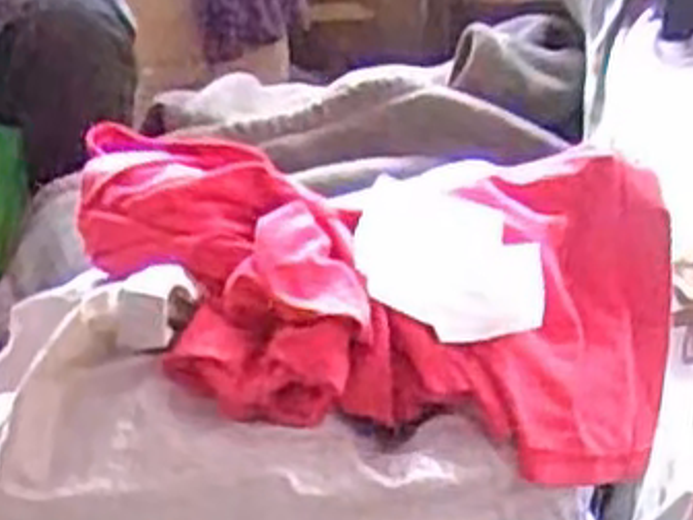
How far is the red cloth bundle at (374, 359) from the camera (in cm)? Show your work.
Edge pixels: (84, 250), (671, 284)
Actual size ≈ 30.6 cm
Size in the image = √((671 − 84)² + (284 − 250)²) = 588 px
Focal length ≈ 1330 px
Depth = focal length × actual size ÷ size in the image = 1330 × 30.6 ÷ 588 = 69.2 cm
